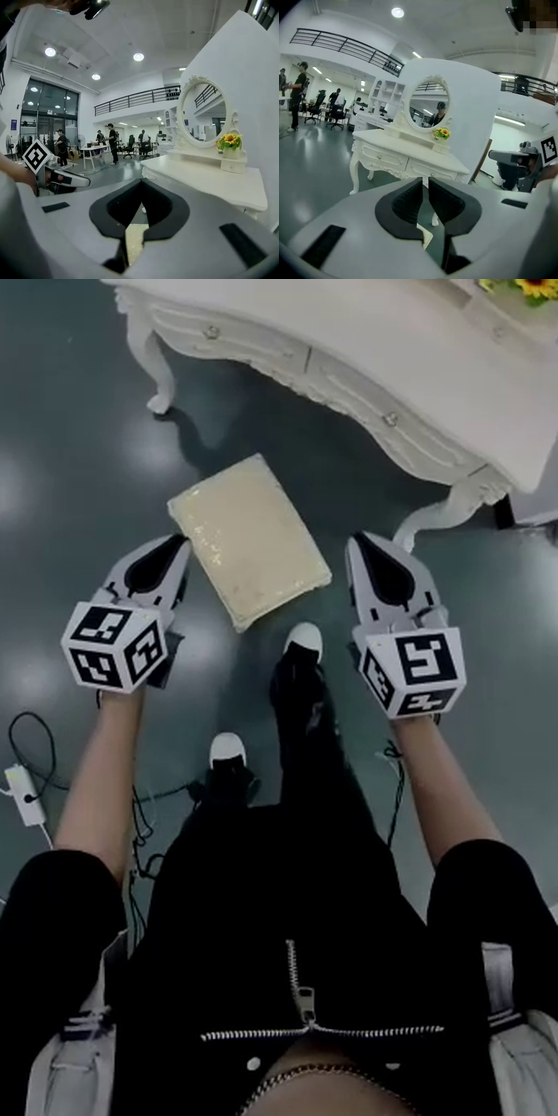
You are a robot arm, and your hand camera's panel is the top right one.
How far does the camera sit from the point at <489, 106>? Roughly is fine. 80 cm.
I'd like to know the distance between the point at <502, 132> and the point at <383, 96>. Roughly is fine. 439 cm.
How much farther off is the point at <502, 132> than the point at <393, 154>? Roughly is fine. 168 cm.
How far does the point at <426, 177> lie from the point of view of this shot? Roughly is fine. 58 cm.
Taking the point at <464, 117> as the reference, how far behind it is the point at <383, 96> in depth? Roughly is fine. 120 cm.
